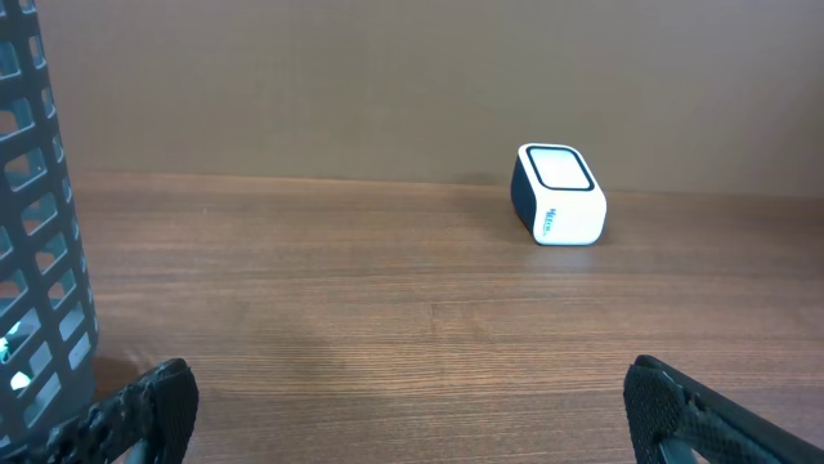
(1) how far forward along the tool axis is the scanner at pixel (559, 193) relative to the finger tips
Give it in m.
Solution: Something like 0.386 m.
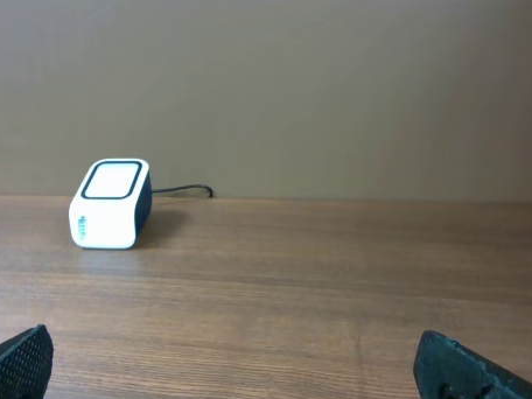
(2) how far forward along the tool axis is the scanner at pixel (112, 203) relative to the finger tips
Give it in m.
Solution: Something like 0.377 m.
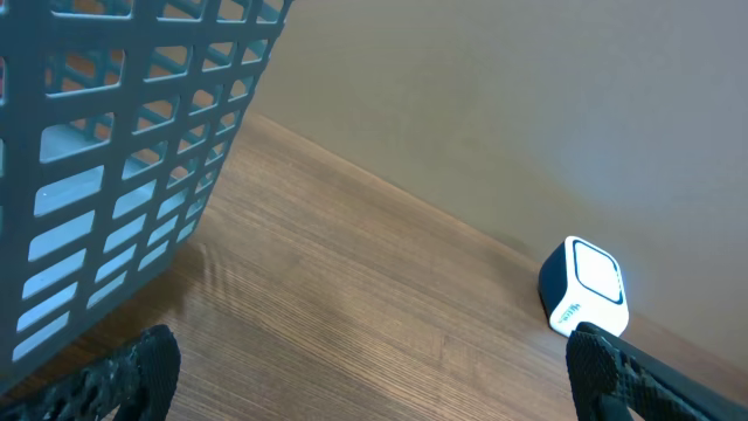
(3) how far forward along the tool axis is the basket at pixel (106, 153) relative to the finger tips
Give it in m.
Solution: Something like 0.065 m.
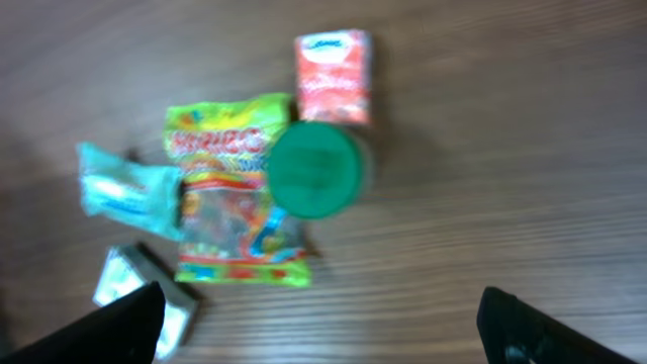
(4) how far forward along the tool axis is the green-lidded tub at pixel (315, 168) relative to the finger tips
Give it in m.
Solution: Something like 0.125 m.
